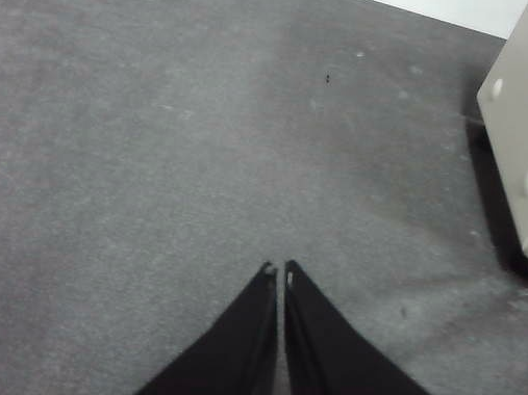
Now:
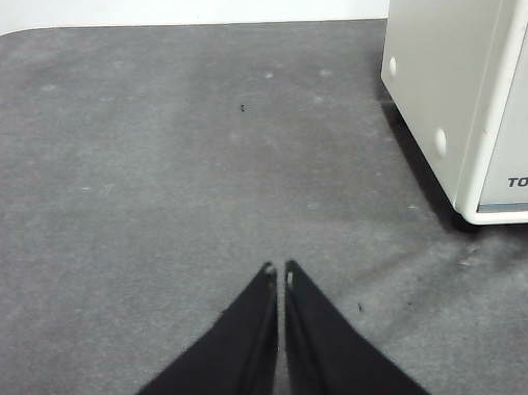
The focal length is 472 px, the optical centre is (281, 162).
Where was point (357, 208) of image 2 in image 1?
[419, 215]
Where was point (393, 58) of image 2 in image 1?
[499, 81]
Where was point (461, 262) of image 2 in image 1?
[510, 303]
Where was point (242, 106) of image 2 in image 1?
[327, 77]
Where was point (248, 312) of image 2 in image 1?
on the gripper
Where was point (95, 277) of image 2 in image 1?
[161, 194]
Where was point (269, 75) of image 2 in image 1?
[360, 54]
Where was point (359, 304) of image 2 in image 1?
[403, 307]
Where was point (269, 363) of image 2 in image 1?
on the gripper
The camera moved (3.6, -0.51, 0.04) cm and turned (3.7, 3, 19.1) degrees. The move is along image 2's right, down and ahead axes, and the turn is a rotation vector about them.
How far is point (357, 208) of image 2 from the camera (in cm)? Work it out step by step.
In image 1: (419, 215)
Lens distortion: small
With the camera's turn undone = (419, 215) rotated by (-3.7, -3, -19.1) degrees = (408, 201)
Disparity in x = 408 − 357 = 51 px
Pixels from centre = 408 − 281 = 127 px
Depth = (focal length × move right − pixels from centre × move ahead) ÷ disparity = (472 × 3.6 − 127 × 0.04) ÷ 51 = (1699.2 − 5.08) ÷ 51 = 1694.12 ÷ 51 = 33.2 cm
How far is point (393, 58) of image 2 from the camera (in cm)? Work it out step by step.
In image 1: (499, 81)
Lens distortion: small
With the camera's turn undone = (499, 81) rotated by (-3.7, -3, -19.1) degrees = (436, 52)
Disparity in x = 436 − 393 = 43 px
Pixels from centre = 436 − 281 = 155 px
Depth = (focal length × move right − pixels from centre × move ahead) ÷ disparity = (472 × 3.6 − 155 × 0.04) ÷ 43 = (1699.2 − 6.2) ÷ 43 = 1693 ÷ 43 = 39.4 cm
